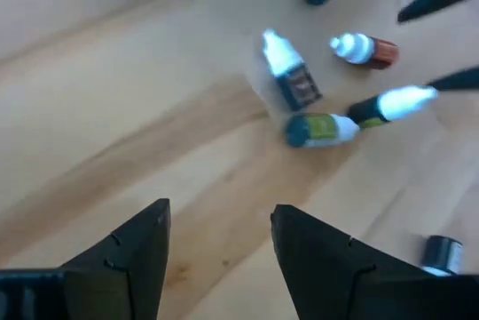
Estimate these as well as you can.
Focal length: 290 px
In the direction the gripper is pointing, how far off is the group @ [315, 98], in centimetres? approximately 7.3 centimetres
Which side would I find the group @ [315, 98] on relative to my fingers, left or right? right
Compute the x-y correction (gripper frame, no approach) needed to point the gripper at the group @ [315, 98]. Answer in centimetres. right: 5.8 centimetres; up: 3.4 centimetres
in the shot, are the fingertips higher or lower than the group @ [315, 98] lower
